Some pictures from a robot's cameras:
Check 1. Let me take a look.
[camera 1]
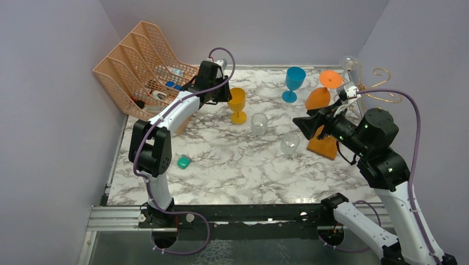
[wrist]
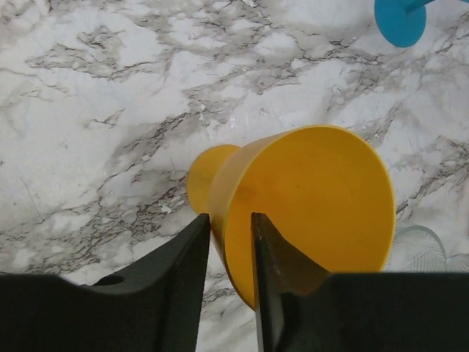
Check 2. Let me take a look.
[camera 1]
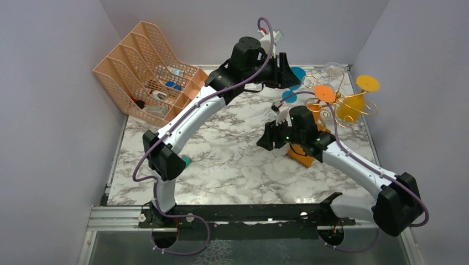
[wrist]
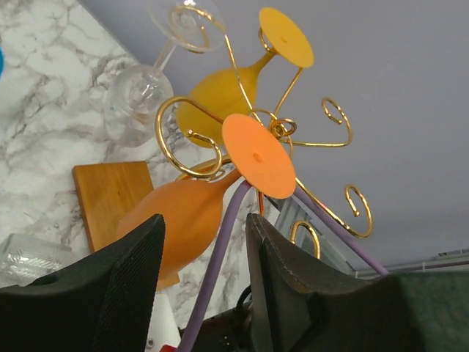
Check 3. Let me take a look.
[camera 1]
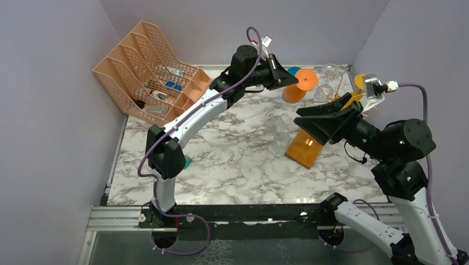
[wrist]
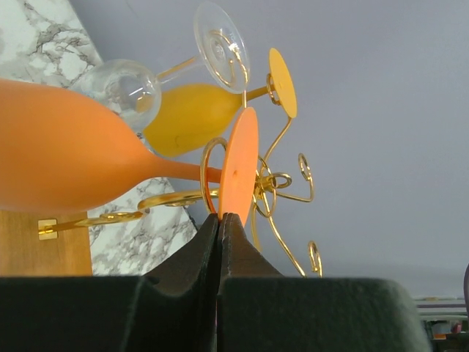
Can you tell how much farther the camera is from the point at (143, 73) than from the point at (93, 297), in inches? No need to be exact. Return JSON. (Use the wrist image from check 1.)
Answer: {"answer_in": 9}
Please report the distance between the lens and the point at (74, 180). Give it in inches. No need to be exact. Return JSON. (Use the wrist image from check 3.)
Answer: {"answer_in": 6}
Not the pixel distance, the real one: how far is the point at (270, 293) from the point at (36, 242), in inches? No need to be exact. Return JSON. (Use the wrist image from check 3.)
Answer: {"answer_in": 17}
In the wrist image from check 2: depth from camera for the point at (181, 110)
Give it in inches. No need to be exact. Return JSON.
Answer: {"answer_in": 16}
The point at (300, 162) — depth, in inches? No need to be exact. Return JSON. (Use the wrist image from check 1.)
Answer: {"answer_in": 7}
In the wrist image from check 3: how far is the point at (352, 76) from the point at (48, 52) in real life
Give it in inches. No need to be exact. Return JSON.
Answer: {"answer_in": 19}
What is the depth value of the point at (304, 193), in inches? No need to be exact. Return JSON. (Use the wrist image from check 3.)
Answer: {"answer_in": 26}
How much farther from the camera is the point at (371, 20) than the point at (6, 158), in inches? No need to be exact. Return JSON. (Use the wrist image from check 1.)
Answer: {"answer_in": 4}
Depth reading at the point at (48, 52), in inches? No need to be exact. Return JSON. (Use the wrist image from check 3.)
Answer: {"answer_in": 19}
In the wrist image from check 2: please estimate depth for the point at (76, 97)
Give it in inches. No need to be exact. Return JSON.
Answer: {"answer_in": 21}
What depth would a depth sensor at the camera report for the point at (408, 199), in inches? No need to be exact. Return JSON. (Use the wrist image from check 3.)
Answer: {"answer_in": 23}
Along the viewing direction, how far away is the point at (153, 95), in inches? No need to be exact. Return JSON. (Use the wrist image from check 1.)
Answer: {"answer_in": 11}
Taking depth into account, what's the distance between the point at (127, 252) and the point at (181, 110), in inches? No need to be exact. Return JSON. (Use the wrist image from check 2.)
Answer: {"answer_in": 14}
